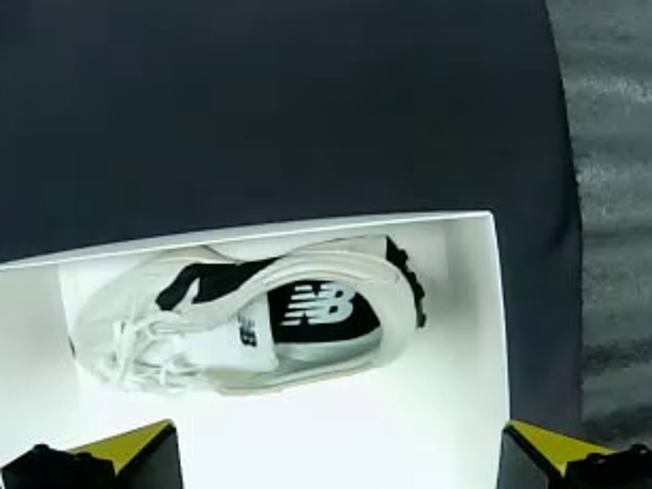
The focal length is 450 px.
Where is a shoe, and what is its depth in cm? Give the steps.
Location: (198, 317)
Edges: (243, 262), (251, 391)
Apparent size = sqrt((251 - 243)^2 + (391 - 262)^2) = 129 px
Physical size: about 8.8 cm
Depth = focal length * physical size / apparent size = 450 * 8.8 / 129 = 30.7 cm
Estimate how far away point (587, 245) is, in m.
0.341
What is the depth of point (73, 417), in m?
0.372
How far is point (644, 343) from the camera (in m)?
0.345
